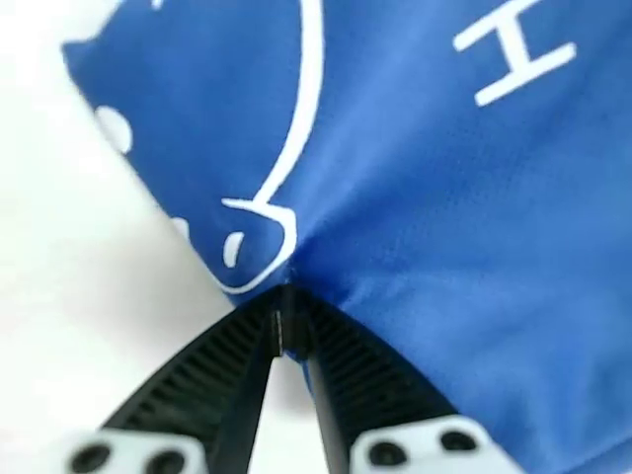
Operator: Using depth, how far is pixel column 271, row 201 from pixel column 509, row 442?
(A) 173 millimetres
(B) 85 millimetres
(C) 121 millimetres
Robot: C
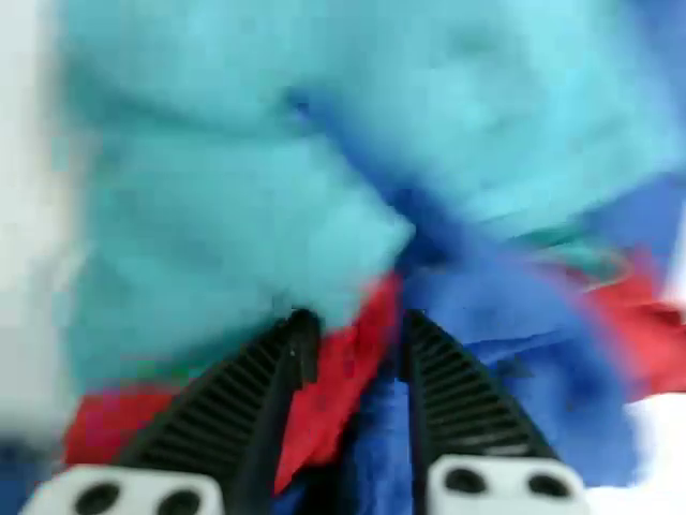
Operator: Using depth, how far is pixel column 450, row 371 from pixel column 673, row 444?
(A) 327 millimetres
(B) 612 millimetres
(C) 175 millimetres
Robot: C
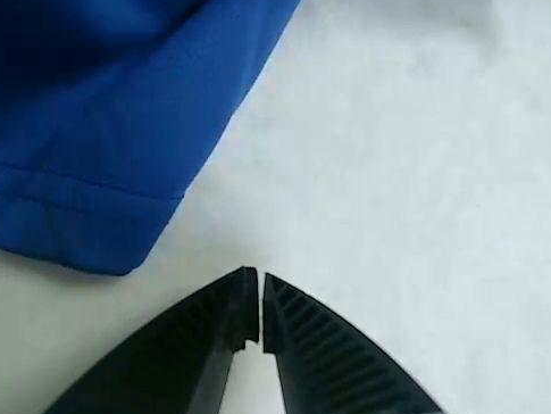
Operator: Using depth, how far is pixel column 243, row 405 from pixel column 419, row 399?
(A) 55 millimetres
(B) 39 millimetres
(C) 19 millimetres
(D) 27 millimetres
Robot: A
